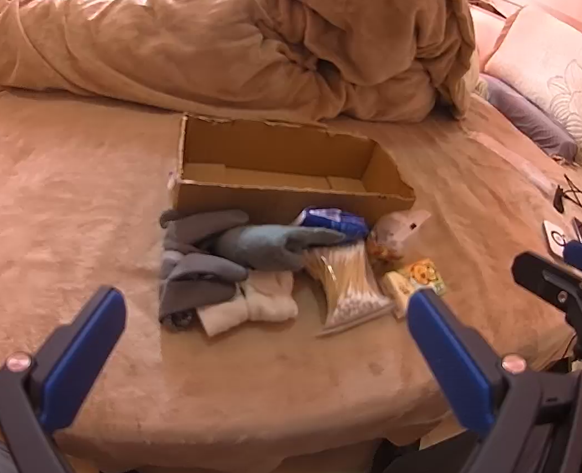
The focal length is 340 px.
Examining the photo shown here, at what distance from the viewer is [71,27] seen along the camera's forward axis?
1.275 ft

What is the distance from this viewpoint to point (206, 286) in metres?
0.26

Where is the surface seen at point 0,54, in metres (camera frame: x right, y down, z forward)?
(-0.511, -0.305, 0.366)

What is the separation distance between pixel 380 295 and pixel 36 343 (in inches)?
12.21

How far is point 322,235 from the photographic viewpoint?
0.929 ft

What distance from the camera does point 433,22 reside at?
1.421 feet

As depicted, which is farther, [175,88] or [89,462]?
[175,88]

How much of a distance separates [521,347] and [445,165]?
37.3 centimetres

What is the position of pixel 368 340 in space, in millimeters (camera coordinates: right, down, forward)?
(74, 100, 308)

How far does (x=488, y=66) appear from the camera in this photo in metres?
1.21

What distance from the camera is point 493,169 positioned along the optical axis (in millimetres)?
643

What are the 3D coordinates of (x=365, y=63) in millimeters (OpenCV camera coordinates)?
(129, -282, 503)

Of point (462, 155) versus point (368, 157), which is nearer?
point (368, 157)

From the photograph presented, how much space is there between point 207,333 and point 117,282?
3.56 inches

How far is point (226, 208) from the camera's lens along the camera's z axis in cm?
30.3

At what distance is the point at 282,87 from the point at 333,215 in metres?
0.32

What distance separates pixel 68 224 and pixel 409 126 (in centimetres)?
66.7

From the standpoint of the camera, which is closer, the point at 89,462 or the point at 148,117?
the point at 89,462

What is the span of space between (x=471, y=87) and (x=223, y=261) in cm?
87.0

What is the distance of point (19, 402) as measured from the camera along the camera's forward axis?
5.2cm

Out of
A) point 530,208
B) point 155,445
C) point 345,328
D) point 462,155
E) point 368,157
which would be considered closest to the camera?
point 155,445

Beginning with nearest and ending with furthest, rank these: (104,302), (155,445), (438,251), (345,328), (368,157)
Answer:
(104,302) → (155,445) → (345,328) → (438,251) → (368,157)

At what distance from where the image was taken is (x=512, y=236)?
47.9 centimetres
